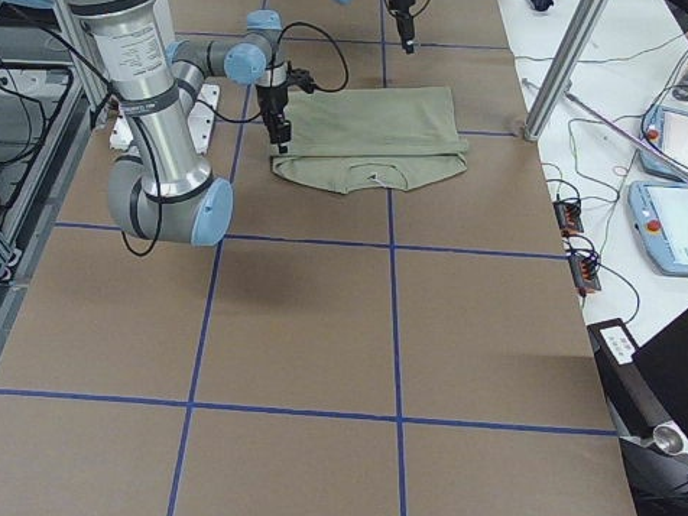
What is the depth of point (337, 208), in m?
1.301
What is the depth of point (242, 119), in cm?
147.4
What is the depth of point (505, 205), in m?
1.309
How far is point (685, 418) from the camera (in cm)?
93.1
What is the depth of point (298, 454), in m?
0.970
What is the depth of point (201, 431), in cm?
99.3
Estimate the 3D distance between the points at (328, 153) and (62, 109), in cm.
175.4
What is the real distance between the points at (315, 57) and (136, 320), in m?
1.001
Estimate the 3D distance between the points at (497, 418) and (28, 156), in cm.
224.5
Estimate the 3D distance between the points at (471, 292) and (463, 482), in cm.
40.1
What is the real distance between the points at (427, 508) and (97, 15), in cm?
90.3
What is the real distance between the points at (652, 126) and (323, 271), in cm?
114.4
